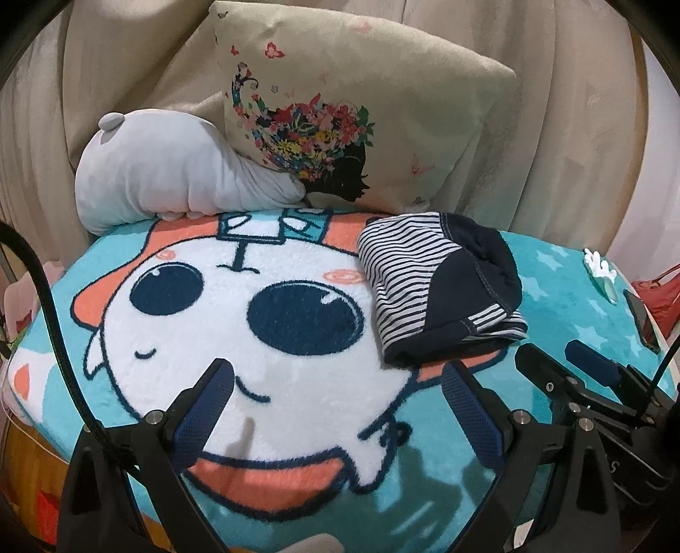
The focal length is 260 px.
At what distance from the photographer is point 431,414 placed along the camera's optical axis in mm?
165

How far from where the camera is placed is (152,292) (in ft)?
0.788

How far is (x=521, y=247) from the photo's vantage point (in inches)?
13.74

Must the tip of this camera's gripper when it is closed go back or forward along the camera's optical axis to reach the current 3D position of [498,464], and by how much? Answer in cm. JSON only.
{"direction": "back", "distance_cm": 7.6}

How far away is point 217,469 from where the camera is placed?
126 millimetres

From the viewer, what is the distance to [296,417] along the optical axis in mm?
162

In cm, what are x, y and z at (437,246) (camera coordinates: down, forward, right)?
(-3.7, 23.1, 9.3)

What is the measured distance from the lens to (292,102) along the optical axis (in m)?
0.238

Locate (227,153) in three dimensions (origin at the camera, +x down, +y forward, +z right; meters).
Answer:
(-0.189, 0.315, -0.158)

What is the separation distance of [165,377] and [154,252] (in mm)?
209

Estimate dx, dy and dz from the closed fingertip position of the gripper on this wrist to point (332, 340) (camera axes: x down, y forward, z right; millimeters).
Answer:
(10, 83, -4)

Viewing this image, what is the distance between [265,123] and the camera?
265 millimetres

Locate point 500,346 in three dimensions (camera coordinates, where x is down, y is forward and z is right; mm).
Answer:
(57, 208, 153)

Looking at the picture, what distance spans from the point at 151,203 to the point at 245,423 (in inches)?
13.69

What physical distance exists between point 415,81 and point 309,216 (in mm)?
230

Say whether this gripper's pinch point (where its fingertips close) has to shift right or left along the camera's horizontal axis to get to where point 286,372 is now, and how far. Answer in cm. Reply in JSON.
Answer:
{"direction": "left", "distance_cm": 3.9}

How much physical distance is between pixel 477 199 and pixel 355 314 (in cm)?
31.8

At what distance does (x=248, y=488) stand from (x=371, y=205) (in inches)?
14.05

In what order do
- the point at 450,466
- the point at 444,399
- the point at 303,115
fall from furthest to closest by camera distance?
the point at 303,115
the point at 444,399
the point at 450,466

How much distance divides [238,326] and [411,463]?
0.178 metres

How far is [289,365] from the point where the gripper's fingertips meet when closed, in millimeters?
78

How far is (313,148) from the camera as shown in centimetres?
28.2

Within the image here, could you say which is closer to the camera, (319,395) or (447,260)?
(319,395)

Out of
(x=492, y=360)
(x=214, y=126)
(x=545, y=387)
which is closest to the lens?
(x=545, y=387)

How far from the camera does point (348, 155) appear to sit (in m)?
0.286

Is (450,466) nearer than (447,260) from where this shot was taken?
Yes

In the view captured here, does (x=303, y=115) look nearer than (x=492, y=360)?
No
